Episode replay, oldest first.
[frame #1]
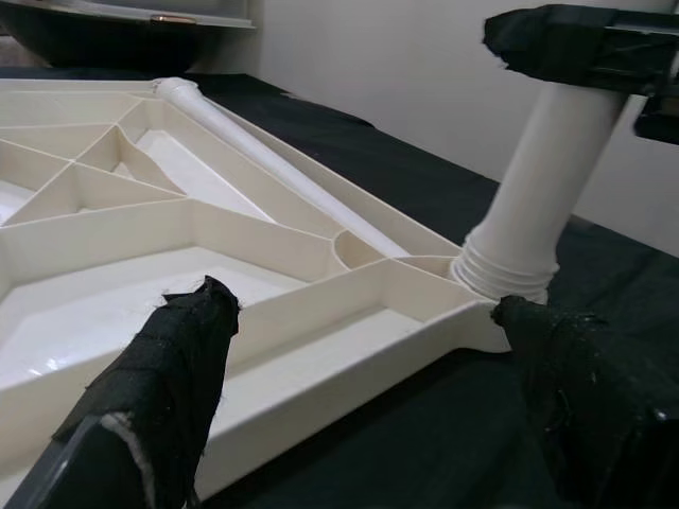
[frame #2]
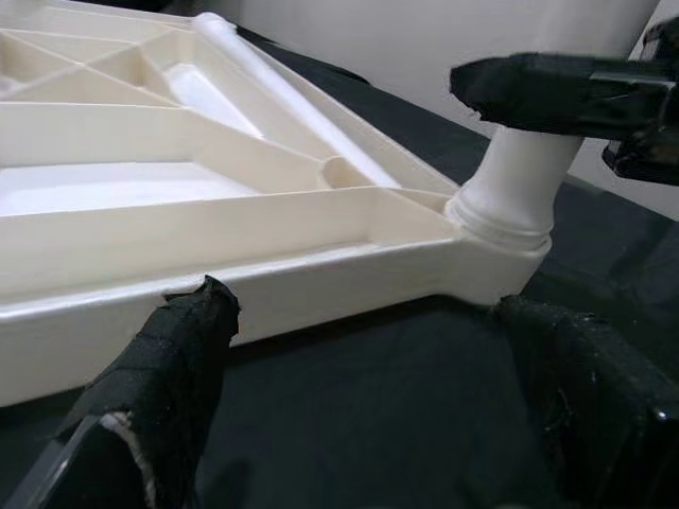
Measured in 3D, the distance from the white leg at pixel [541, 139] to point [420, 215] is 66 millimeters.
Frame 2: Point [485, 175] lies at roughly 215 millimeters from the camera.
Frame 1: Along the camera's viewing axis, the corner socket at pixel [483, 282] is 261 millimeters out.
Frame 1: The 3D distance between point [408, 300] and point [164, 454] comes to 214 millimeters.
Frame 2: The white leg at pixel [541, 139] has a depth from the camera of 192 millimeters.
